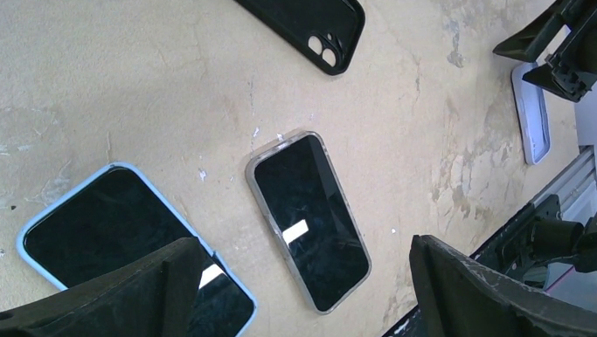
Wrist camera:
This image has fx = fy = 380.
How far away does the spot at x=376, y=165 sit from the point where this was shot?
Roughly 14.6 inches.

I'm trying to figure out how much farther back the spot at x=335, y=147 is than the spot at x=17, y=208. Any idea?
Roughly 4.9 inches.

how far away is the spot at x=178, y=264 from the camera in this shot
Roughly 4.9 inches.

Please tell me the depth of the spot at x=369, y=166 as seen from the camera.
Roughly 14.4 inches.

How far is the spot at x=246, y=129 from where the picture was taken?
Roughly 11.5 inches.

